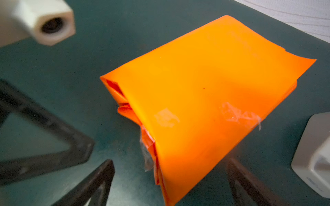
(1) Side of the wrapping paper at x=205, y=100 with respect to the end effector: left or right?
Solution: Confirmed: right.
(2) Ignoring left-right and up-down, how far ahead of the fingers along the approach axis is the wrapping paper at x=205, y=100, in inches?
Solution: Approximately 2.3 inches.
